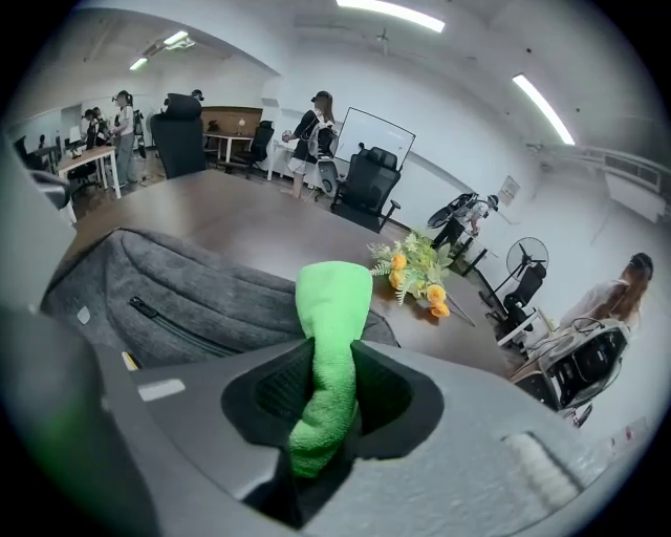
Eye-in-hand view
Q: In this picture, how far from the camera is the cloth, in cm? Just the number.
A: 9
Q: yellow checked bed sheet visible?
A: No.
